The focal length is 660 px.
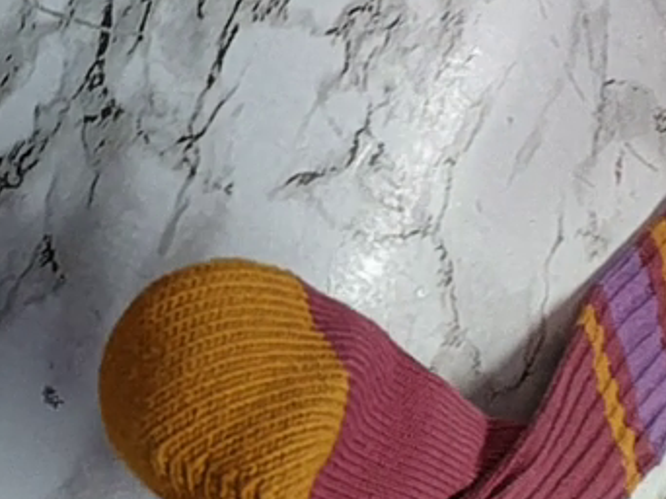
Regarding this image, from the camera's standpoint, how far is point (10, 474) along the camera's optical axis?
0.434 ft

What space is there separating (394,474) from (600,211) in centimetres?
11.3

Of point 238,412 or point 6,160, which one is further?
point 6,160

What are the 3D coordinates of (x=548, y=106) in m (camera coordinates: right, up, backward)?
(0.069, 0.044, -0.198)

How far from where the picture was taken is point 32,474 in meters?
0.135

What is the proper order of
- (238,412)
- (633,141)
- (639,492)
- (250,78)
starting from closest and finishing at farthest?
(238,412)
(250,78)
(633,141)
(639,492)

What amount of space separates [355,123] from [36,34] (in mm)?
81

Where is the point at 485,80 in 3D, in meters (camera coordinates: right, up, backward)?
(0.046, 0.048, -0.185)

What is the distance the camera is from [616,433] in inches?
8.47

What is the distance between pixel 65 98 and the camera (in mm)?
133

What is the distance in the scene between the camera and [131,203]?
142 millimetres

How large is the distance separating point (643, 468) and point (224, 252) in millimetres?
184

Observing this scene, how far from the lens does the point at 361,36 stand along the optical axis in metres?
0.166

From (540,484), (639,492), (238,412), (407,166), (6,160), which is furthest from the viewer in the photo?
(639,492)

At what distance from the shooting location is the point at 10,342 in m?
0.131

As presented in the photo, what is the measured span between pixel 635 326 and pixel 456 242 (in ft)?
0.281

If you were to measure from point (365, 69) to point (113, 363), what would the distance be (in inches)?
4.12

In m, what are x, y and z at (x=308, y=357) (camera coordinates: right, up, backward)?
(-0.004, -0.017, -0.103)

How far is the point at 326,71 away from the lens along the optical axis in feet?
0.529

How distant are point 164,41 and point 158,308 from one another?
2.88 inches

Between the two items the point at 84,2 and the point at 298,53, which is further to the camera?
the point at 298,53

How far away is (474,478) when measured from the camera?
0.185 meters

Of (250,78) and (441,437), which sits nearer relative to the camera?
(250,78)
